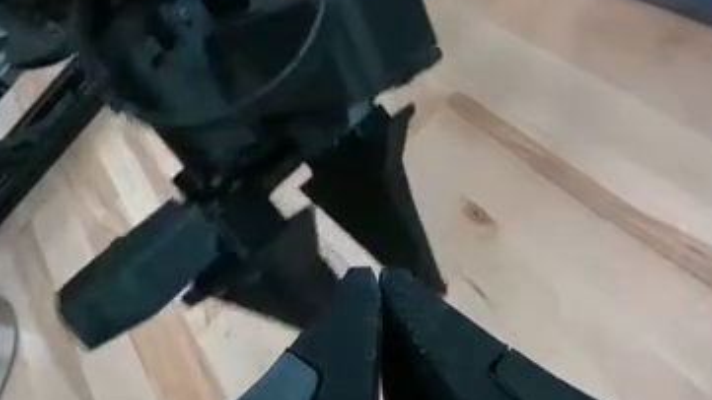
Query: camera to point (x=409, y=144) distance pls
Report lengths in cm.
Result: 37.7
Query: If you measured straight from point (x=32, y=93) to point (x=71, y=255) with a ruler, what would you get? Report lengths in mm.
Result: 234
